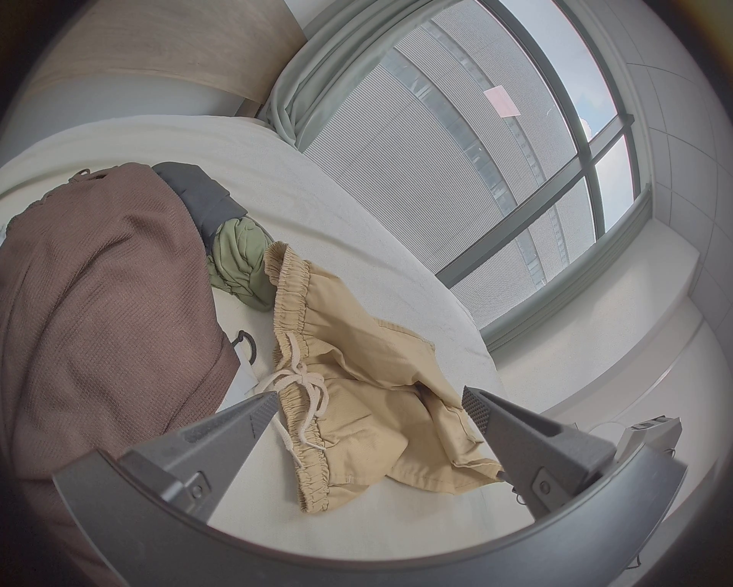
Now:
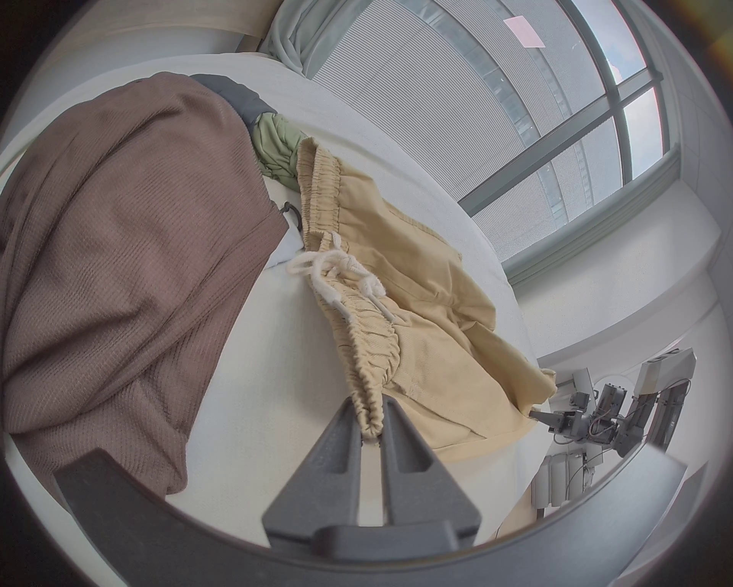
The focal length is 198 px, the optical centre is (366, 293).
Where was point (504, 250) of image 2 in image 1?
[485, 314]
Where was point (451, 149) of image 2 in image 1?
[431, 223]
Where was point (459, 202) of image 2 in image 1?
[440, 273]
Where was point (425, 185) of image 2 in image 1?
[404, 264]
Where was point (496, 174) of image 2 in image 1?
[475, 245]
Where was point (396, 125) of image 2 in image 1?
[380, 200]
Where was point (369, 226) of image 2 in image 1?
moved
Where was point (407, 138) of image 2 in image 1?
[390, 213]
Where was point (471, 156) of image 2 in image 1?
[451, 229]
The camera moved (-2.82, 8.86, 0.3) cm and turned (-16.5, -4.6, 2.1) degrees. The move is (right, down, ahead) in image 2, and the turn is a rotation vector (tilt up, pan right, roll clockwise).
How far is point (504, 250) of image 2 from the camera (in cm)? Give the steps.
Match in image 1: (485, 314)
Lens distortion: too large to triangulate
Estimated depth ≈ 156.3 cm
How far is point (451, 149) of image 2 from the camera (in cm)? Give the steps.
Match in image 1: (431, 223)
Lens distortion: too large to triangulate
Estimated depth ≈ 103.3 cm
